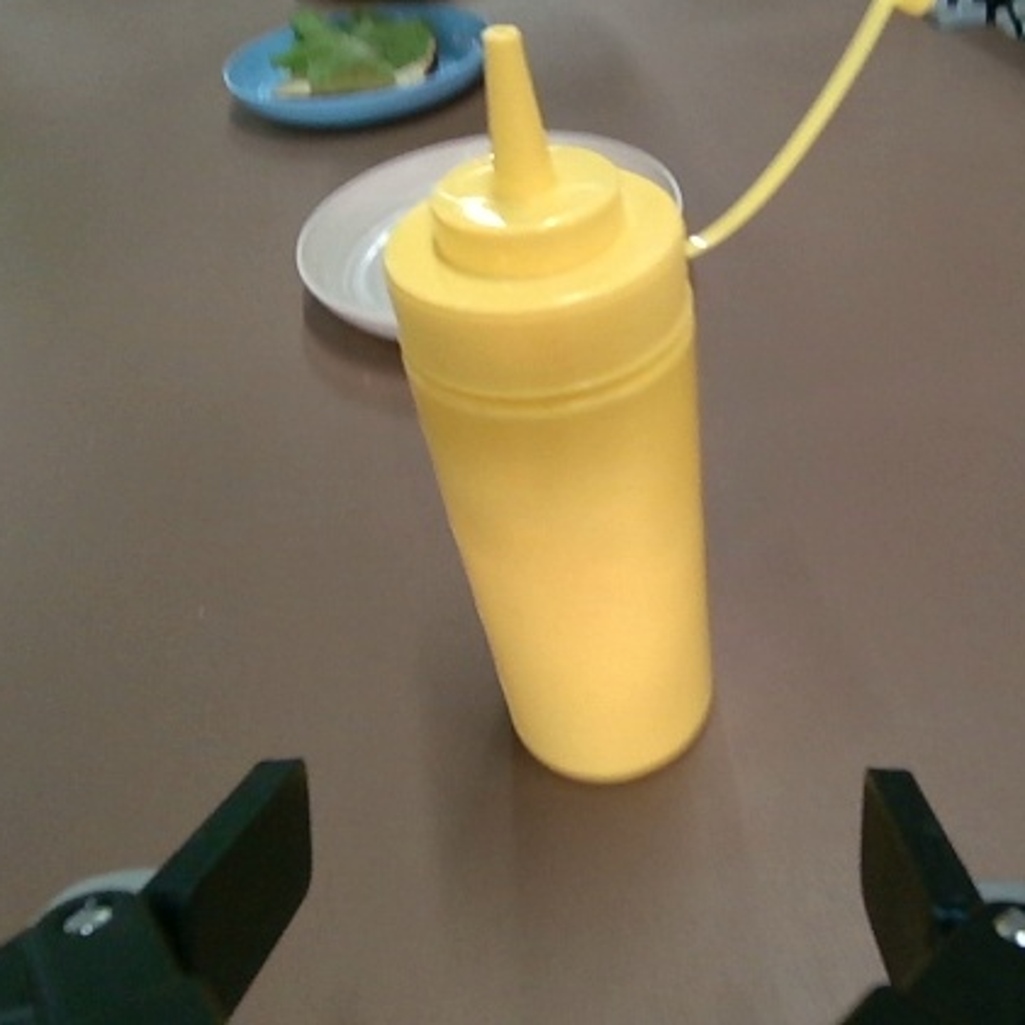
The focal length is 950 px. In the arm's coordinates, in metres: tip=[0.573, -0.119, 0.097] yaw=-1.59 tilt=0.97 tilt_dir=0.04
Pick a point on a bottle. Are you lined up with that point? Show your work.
Bottle: at (551, 468)
Where the gripper would land if it went straight down: (644, 992)
Error right in the picture ≈ -0.007 m
Error up in the picture ≈ 0.053 m
Picture right, in the arm's axes = (cos(yaw), sin(yaw)) = (cos(-1.59), sin(-1.59)) = (-0.019, -1.000)
Picture up, in the arm's axes = (-sin(yaw), cos(yaw)) = (1.000, -0.019)
Move = error right × picture right + error up × picture up = -0.007 × (-0.019, -1.000) + 0.053 × (1.000, -0.019) = (0.053, 0.006) m
Goal = tip + move = (0.573, -0.119) + (0.053, 0.006) = (0.626, -0.113) m
Distance to move = √(0.053² + 0.006²) = 0.053 m
Lined up (within 0.02 m)? 0.053 ≥ 0.02, so no
